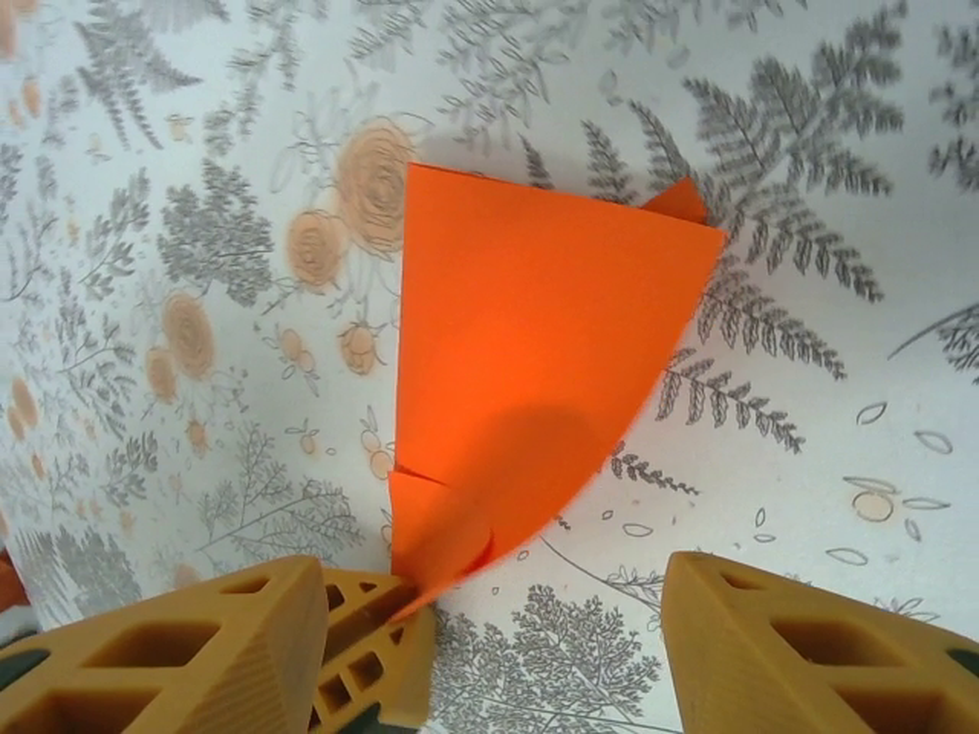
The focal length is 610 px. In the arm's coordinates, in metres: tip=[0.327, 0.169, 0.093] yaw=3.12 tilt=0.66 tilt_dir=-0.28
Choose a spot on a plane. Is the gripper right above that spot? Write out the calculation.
Plane: at (520, 352)
Spot straight below the gripper: (679, 424)
Offset right in the picture ≈ -0.041 m
Offset up in the picture ≈ 0.015 m
Picture right, in the arm's axes = (cos(yaw), sin(yaw)) = (cos(3.12), sin(3.12)) = (-1.000, 0.022)
Picture up, in the arm's axes = (-sin(yaw), cos(yaw)) = (-0.022, -1.000)
Move = offset right × picture right + offset up × picture up = -0.041 × (-1.000, 0.022) + 0.015 × (-0.022, -1.000) = (0.041, -0.016) m
New position = tip + move = (0.327, 0.169) + (0.041, -0.016) = (0.368, 0.153) m
Length of the move = √(0.041² + (-0.016)²) = 0.044 m
Lined up (within 0.02 m)? 0.044 ≥ 0.02, so no
